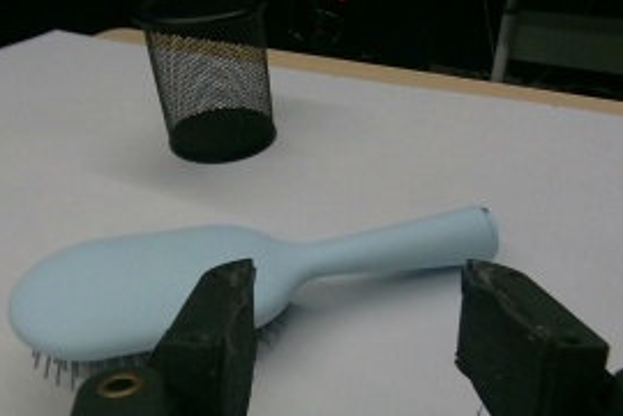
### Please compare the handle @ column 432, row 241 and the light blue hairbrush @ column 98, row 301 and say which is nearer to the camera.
the light blue hairbrush

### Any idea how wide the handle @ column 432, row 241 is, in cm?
about 2.1cm

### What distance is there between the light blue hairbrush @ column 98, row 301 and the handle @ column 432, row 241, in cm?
about 15.2cm

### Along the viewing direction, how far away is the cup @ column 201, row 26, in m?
about 0.300m

